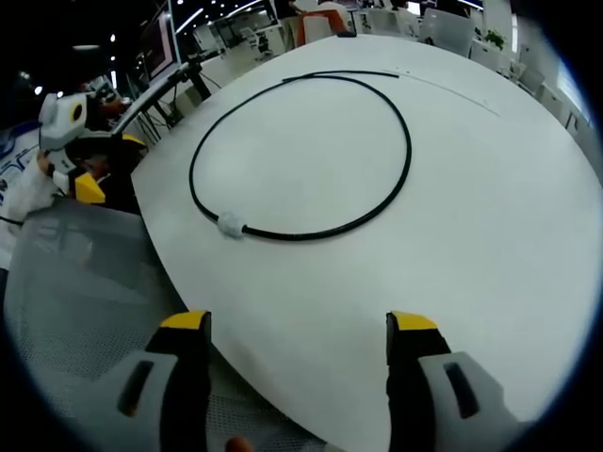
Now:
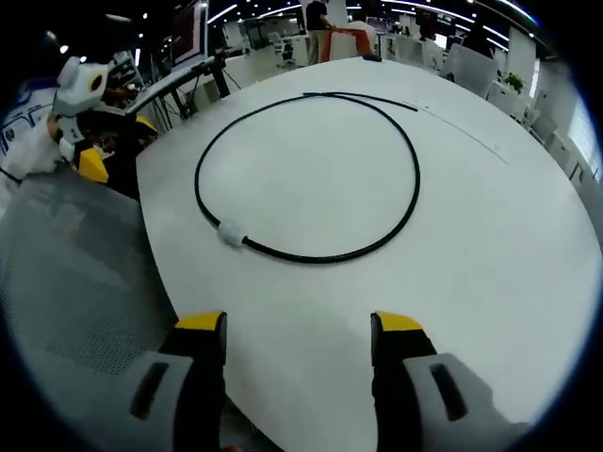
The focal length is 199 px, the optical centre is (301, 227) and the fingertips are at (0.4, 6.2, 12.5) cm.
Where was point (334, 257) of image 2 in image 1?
[334, 230]
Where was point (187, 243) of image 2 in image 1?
[191, 244]
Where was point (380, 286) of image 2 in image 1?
[383, 254]
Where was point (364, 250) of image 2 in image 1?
[363, 219]
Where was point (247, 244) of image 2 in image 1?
[247, 232]
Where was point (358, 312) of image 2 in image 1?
[364, 286]
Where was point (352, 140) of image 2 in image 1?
[338, 116]
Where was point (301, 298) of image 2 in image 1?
[307, 276]
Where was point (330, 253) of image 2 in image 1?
[329, 227]
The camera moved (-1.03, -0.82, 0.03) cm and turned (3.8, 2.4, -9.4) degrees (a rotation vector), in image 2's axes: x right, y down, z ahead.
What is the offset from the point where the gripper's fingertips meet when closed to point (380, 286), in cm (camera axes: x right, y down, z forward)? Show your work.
Same point in image 1: (383, 254)
Lens distortion: too large to triangulate
Depth ≈ 16.2 cm
Right of the camera ≈ 7.0 cm
Down from the camera ≈ 5.3 cm
Offset = (right, down, depth) - fingertips = (7.0, 5.3, 16.2) - (0.4, 6.2, 12.5) = (6.6, -0.9, 3.7) cm
Is that point where the fingertips would close? no
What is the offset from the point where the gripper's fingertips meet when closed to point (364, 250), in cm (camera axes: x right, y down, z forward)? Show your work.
Same point in image 1: (363, 219)
Lens distortion: small
Without the rotation = (363, 219) rotated by (-3.8, -2.4, 9.4) degrees = (353, 242)
Disparity in x = 353 - 364 = -11 px
Pixels from centre = 353 - 301 = 52 px
Depth = (focal length × move right - pixels from centre × move ahead) / disparity = (199 × (-1.03) - 52 × 0.03) / (-11) = (-204.97 - 1.56) / (-11) = -206.53 / (-11) = 18.8 cm
Right of the camera ≈ 6.1 cm
Down from the camera ≈ 2.3 cm
Offset = (right, down, depth) - fingertips = (6.1, 2.3, 18.8) - (0.4, 6.2, 12.5) = (5.7, -3.9, 6.3) cm
Is that point where the fingertips would close? no
